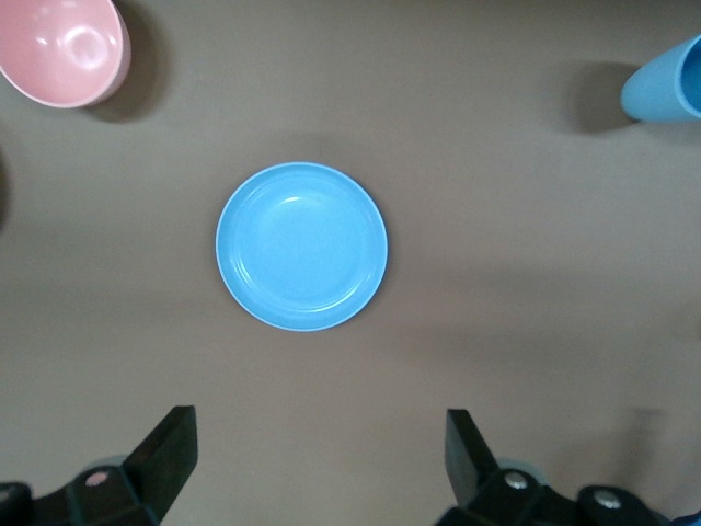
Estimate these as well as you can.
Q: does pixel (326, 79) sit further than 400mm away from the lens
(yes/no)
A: Yes
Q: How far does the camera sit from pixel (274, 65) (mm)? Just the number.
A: 470
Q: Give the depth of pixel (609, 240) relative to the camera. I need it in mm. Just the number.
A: 503
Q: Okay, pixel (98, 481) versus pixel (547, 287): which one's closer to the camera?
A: pixel (98, 481)
